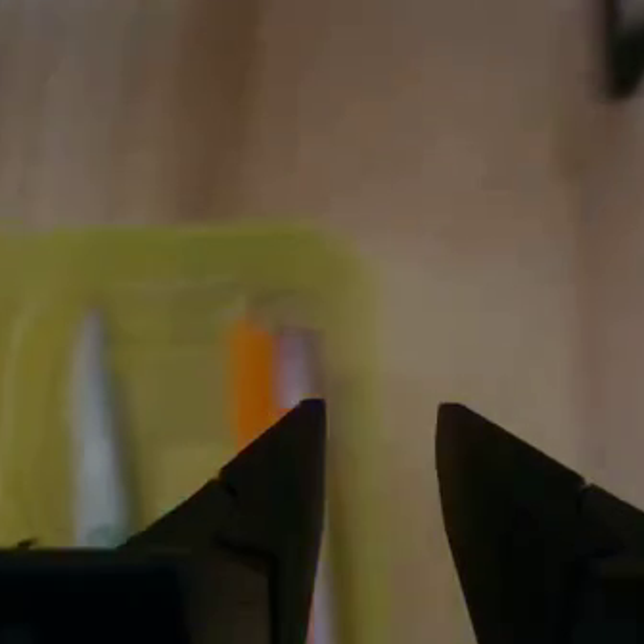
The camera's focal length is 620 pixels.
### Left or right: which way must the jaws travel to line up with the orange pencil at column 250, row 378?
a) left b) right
a) left

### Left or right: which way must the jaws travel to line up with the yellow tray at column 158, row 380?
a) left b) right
a) left

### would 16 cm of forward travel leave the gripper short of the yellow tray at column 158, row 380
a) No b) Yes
a) No

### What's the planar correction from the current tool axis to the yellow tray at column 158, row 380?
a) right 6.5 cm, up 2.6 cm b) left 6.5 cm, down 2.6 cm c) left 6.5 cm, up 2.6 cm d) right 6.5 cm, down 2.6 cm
b) left 6.5 cm, down 2.6 cm

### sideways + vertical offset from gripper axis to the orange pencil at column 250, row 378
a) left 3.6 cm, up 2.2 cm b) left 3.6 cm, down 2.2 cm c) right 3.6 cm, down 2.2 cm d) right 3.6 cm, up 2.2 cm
b) left 3.6 cm, down 2.2 cm

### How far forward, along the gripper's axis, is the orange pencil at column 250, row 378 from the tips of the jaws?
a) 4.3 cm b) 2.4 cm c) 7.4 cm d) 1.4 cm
c) 7.4 cm

